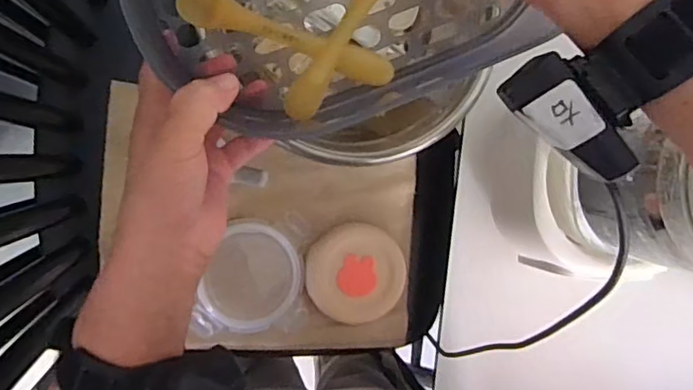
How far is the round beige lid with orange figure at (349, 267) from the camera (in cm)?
56.8
